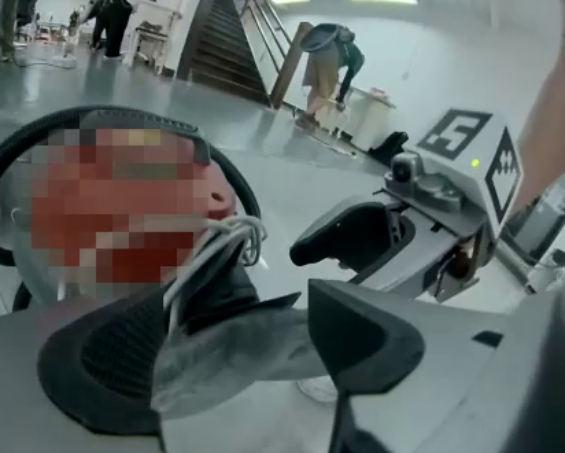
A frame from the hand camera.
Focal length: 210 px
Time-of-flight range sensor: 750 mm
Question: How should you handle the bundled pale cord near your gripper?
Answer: Gently, without snagging or pulling it

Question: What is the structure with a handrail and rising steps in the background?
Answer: A staircase

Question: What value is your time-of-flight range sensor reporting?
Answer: 750 mm

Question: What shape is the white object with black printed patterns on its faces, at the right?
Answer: A cube

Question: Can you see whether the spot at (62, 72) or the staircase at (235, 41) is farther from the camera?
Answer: the staircase at (235, 41)

